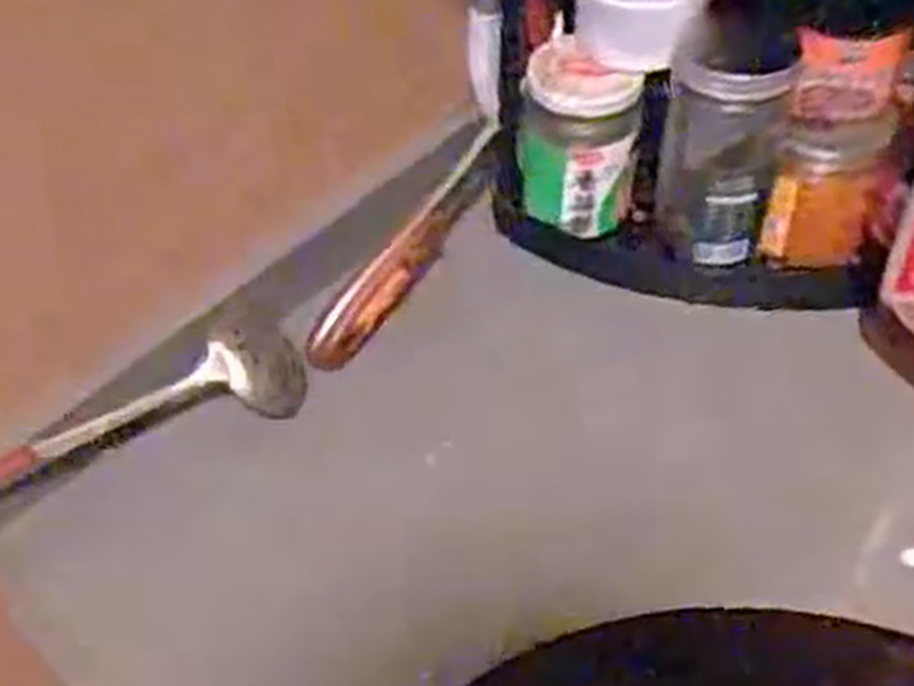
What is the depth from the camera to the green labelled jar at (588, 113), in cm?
70.0
